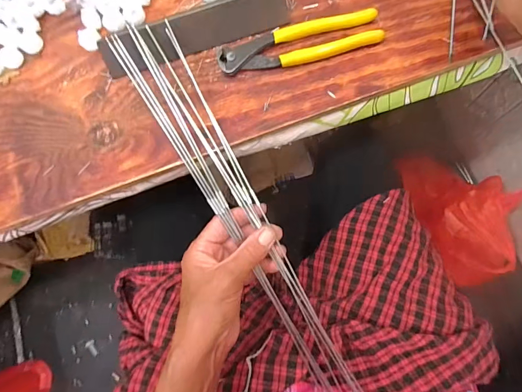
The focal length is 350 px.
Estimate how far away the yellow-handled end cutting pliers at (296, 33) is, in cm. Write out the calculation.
Opposite edges: (219, 67), (382, 29)
Actual size parallel to the image plane ≈ 17.0 cm
Size in pixels = √((382 − 219)² + (67 − 29)²) = 167 px
Depth = focal length × actual size / size in pixels = 350 × 17.0 / 167 = 35.6 cm
